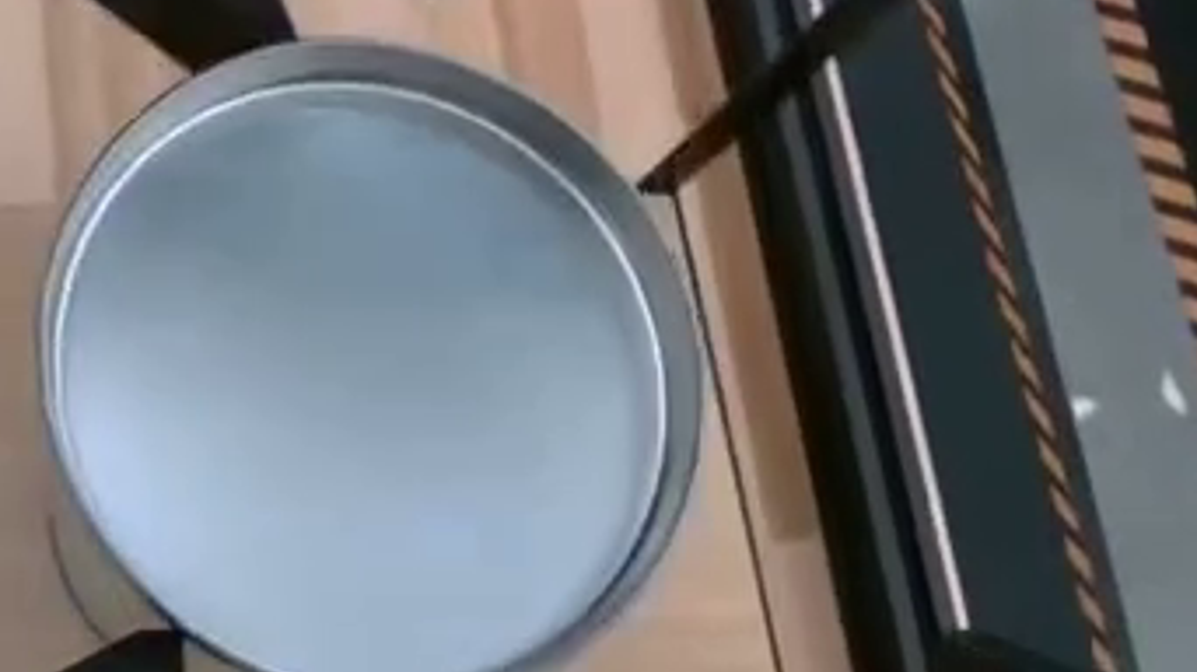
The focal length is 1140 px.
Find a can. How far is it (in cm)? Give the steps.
Location: (372, 348)
Edges: (40, 372), (701, 372)
Size in the image = 701 - 40 = 661 px
True size ~ 6.8 cm
Distance from the camera = focal length * true size / size in the image = 1140 * 6.8 / 661 = 11.7 cm
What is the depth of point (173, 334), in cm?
11.0
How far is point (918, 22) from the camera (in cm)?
153.6
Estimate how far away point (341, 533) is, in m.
0.11
